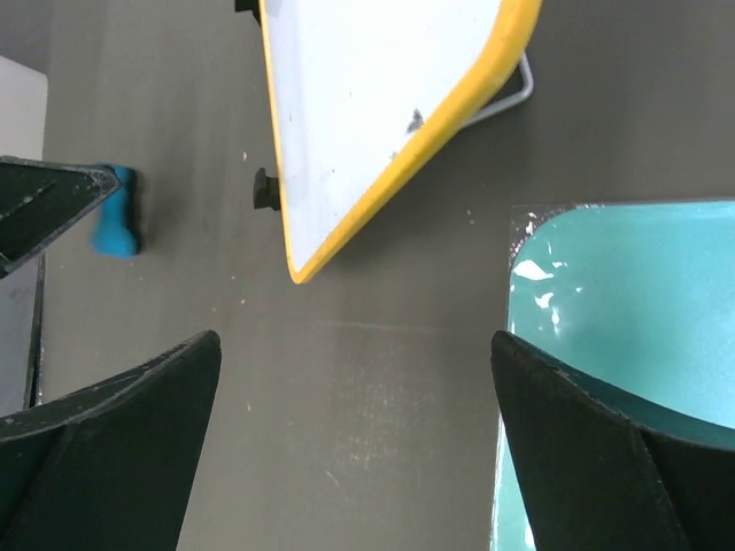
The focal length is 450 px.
real distance the spot at pixel (366,256) to the spot at pixel (46,534): 0.21 meters
the spot at pixel (46,534) distance to camera: 0.07 meters
farther of the spot at pixel (454,181) and the spot at pixel (101,208): the spot at pixel (101,208)
3D distance between the spot at pixel (454,181) and the spot at pixel (103,38): 0.45 meters
the spot at pixel (21,339) distance from the spot at pixel (101,208): 0.20 meters
farther one between the spot at pixel (21,339) and the spot at pixel (542,232): the spot at pixel (21,339)
the spot at pixel (366,256) z distance from camera: 0.26 meters
